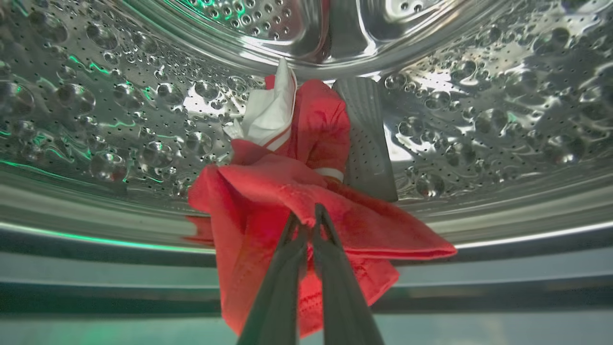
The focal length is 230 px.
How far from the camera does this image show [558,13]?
21.2 cm

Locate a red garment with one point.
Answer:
(288, 187)
